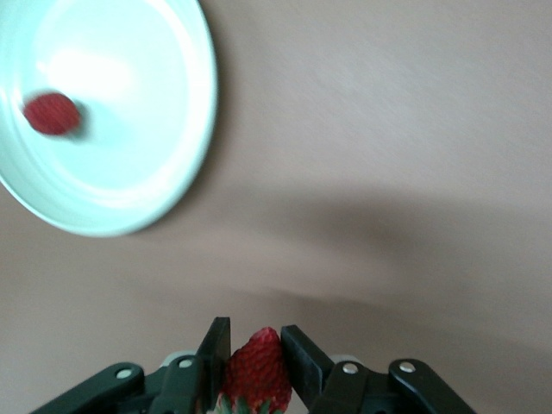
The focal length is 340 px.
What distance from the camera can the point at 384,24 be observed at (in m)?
0.186

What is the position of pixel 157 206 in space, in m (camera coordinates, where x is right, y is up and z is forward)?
(-0.079, 0.003, 0.218)

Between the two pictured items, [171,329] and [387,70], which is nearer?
[387,70]

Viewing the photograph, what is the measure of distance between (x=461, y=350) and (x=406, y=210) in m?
0.093

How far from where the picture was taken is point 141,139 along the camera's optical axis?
0.759 feet

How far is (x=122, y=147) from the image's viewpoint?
0.776 ft

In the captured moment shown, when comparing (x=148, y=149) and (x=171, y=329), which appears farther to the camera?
(x=171, y=329)

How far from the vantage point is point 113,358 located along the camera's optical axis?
277mm

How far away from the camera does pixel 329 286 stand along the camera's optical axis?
0.218m

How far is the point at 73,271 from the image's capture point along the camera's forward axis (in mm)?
273

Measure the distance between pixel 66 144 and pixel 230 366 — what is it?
0.697ft

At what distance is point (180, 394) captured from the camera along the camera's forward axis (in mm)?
93

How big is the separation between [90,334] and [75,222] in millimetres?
104

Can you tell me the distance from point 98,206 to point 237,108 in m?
0.125

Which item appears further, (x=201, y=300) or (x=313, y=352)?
(x=201, y=300)

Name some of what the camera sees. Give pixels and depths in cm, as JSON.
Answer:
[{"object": "strawberry", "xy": [256, 366], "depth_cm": 13.0}]

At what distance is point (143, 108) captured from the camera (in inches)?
8.97

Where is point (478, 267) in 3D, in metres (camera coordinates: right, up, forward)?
(0.116, -0.033, 0.193)
